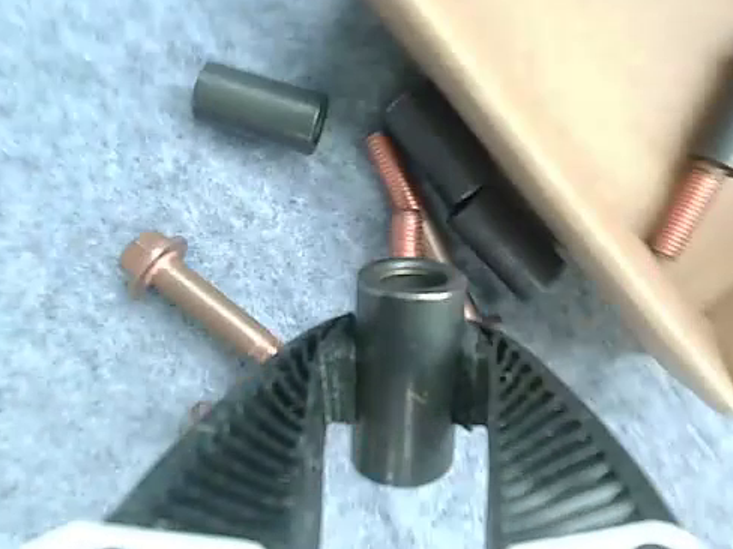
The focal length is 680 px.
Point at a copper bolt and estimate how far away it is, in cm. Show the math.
Location: (152, 257)
Opposite edges: (125, 249), (255, 319)
Span in pixels = √((255 − 125)² + (319 − 249)²) = 148 px
Physical span ≈ 4.0 cm
Depth = focal length × physical span ÷ span in pixels = 680 × 4.0 ÷ 148 = 18.4 cm
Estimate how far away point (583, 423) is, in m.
0.094
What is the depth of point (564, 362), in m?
0.212
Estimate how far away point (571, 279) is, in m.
0.210
